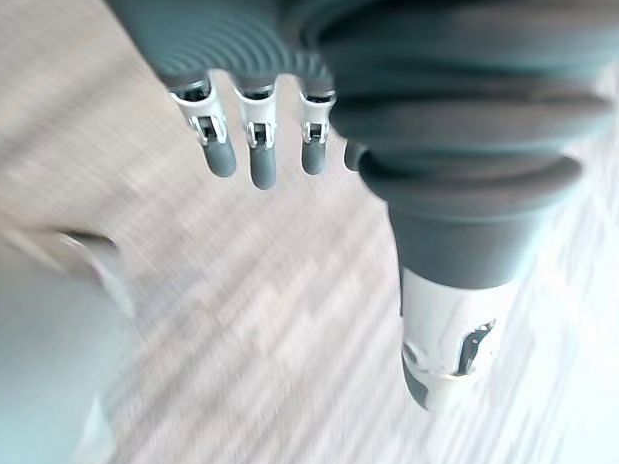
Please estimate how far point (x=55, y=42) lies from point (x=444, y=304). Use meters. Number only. 0.618
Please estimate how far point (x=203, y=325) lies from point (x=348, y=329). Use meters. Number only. 0.319
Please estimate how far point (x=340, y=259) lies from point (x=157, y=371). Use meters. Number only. 0.402
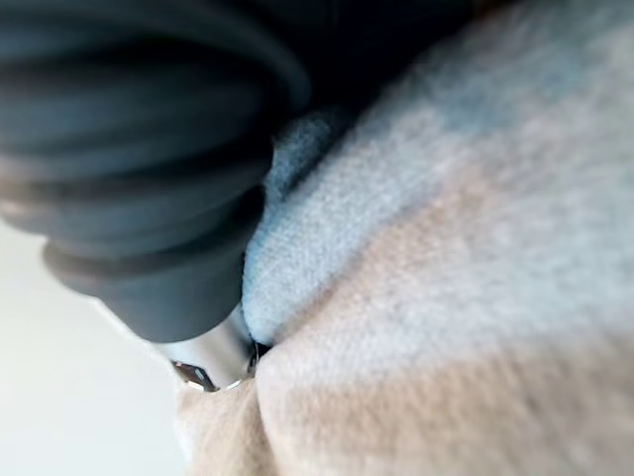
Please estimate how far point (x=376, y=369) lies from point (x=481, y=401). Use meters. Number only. 0.020
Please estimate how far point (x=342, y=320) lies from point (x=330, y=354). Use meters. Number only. 0.008
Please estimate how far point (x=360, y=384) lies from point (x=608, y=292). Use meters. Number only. 0.044
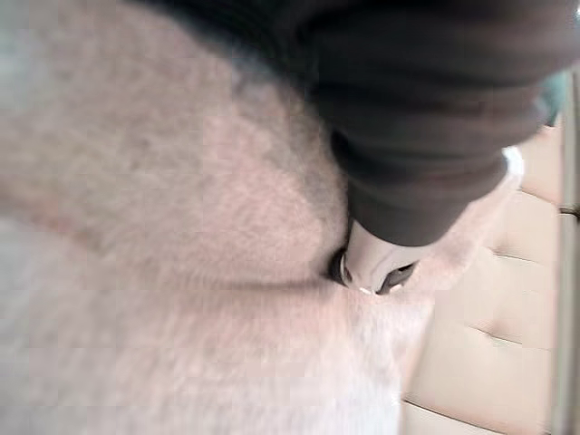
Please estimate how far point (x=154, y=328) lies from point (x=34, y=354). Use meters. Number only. 0.021
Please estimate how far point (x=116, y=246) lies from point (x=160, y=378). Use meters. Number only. 0.033
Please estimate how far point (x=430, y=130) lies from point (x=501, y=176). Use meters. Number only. 0.026
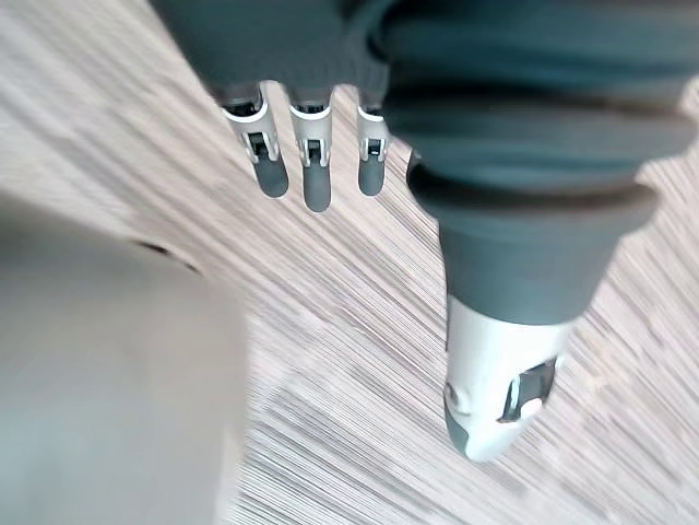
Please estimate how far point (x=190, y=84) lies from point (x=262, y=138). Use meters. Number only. 0.436
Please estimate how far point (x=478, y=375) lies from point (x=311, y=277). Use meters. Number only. 0.425
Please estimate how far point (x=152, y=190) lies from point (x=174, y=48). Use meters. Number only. 0.207
